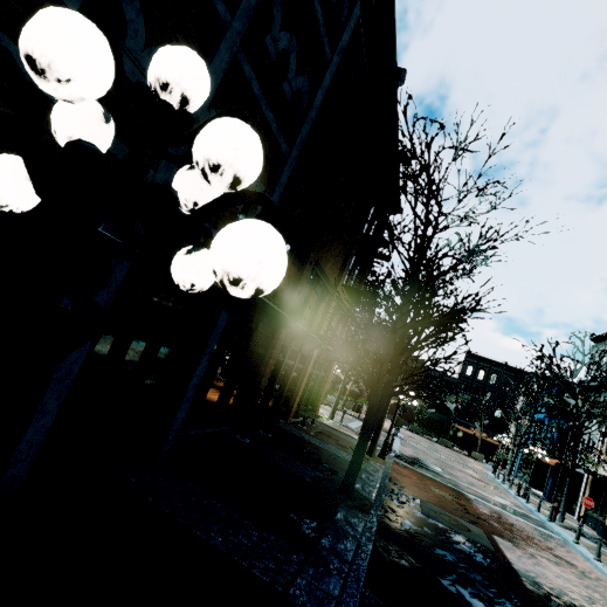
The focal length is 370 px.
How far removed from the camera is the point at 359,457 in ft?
32.7

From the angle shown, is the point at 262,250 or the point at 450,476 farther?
the point at 450,476

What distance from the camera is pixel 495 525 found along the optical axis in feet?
48.9

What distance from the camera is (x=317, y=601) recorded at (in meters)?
5.00

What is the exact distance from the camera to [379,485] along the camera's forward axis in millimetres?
12561

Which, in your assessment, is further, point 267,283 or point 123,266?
point 123,266

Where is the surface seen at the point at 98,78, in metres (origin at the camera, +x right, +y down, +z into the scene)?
(-0.61, -0.67, 1.05)

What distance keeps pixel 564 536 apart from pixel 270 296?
17.8 metres

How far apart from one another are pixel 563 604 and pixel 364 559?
628 cm

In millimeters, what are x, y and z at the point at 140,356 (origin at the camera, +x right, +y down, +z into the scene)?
(-2753, 875, 6205)

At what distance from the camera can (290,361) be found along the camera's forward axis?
15.1 metres

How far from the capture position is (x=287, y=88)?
7125 millimetres

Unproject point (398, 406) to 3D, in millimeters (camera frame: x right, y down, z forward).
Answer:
(4472, 4877, 18461)

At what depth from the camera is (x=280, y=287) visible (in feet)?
39.9

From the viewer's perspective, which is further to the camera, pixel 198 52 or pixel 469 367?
pixel 469 367

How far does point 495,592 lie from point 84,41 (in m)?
11.0

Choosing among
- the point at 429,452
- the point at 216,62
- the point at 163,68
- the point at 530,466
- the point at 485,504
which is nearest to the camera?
the point at 163,68

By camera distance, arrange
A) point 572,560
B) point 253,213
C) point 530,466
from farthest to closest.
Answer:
1. point 530,466
2. point 572,560
3. point 253,213

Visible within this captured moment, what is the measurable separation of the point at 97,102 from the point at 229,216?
5.35 m

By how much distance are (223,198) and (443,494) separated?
18680 mm

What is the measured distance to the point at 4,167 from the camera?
1.47m

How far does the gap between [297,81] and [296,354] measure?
10656mm

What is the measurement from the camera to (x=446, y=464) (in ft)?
93.0
